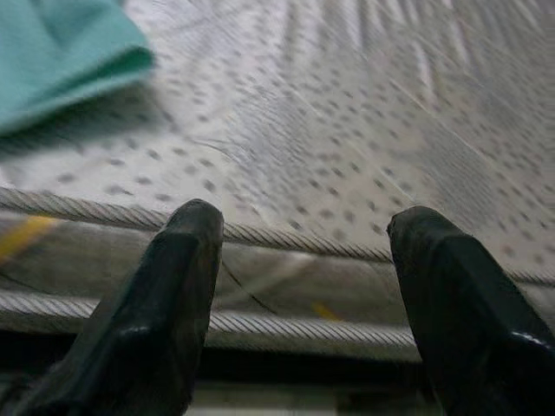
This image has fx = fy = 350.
depth from camera for the surface at x=398, y=185
A: 127 cm B: 59 cm C: 28 cm
C
How far does the camera sit from the surface at x=146, y=167?
A: 106 cm B: 229 cm C: 23 cm D: 49 cm
C
Need depth of the surface at x=418, y=239 from the camera.
A: 8 cm B: 15 cm
A
Between the surface at x=290, y=152 and the surface at x=146, y=167, what's the distance?
A: 10 cm B: 5 cm
A
What's the camera depth reading for the surface at x=98, y=133?
A: 23 cm B: 93 cm C: 46 cm
A
